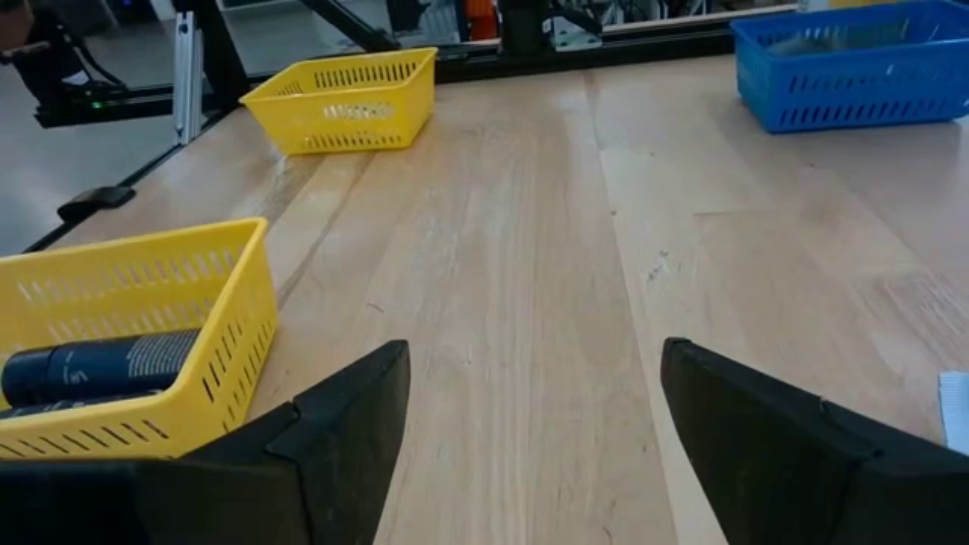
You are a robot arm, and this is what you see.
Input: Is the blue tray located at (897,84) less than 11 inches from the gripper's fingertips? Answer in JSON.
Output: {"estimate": false}
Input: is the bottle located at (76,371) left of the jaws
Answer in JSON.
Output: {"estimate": true}
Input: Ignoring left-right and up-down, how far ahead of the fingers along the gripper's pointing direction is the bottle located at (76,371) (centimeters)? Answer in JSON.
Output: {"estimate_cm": 8.5}
